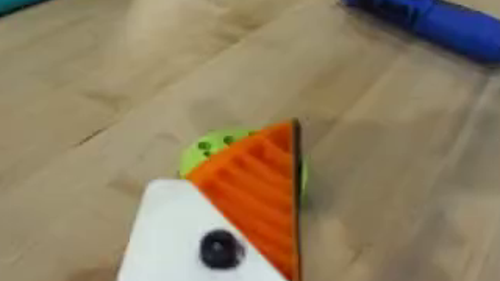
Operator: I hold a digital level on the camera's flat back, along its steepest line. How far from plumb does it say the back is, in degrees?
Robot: 39°.
